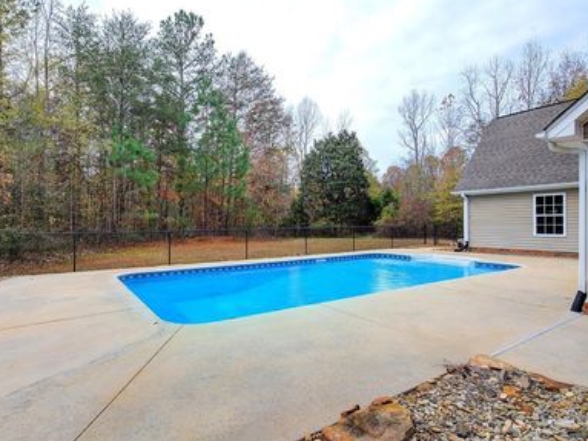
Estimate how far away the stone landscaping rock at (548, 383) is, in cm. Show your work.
Edge pixels: (528, 373), (571, 387)
Physical size ≈ 33.0 cm
Size in the image = √((571 − 528)² + (387 − 373)²) = 45 px
Focal length ≈ 330 px
Depth = focal length × physical size ÷ size in the image = 330 × 33.0 ÷ 45 = 242.0 cm
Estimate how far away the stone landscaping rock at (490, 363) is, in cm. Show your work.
Edge pixels: (467, 362), (512, 366)
Physical size ≈ 37.6 cm
Size in the image = √((512 − 467)² + (366 − 362)²) = 45 px
Depth = focal length × physical size ÷ size in the image = 330 × 37.6 ÷ 45 = 275.7 cm
